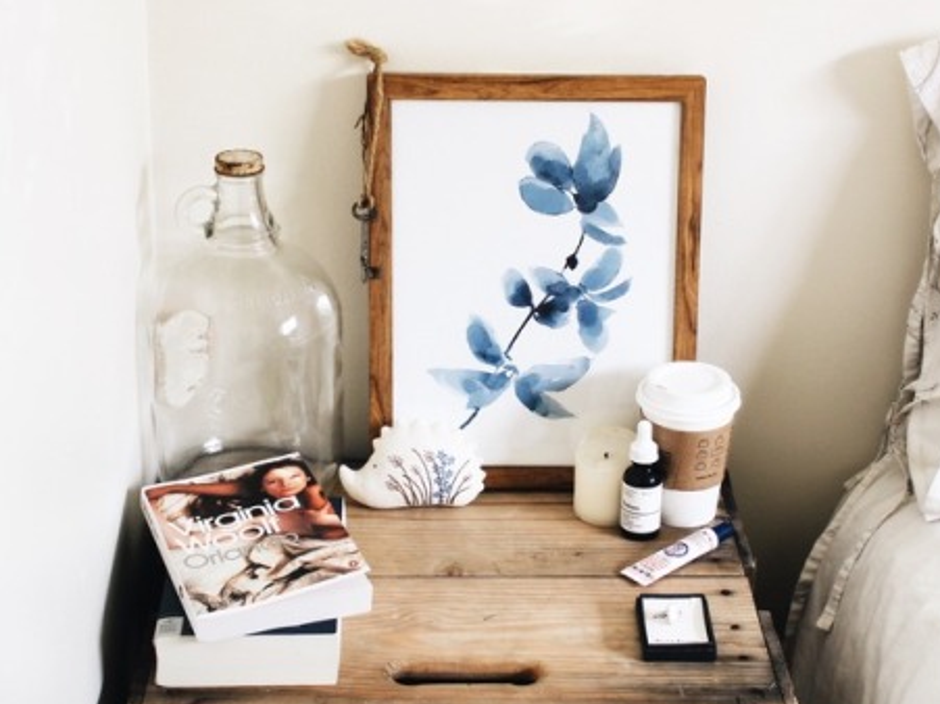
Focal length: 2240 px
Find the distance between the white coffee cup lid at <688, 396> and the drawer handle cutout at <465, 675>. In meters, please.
That's roughly 0.32 meters.
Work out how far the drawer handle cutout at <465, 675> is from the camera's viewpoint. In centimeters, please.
I'd say 178 centimeters.
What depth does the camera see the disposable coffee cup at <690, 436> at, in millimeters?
1898 millimeters, roughly.
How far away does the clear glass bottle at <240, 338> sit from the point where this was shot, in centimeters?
Estimated at 194 centimeters.
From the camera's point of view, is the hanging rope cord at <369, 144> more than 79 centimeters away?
yes
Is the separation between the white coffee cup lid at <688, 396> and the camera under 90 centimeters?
no
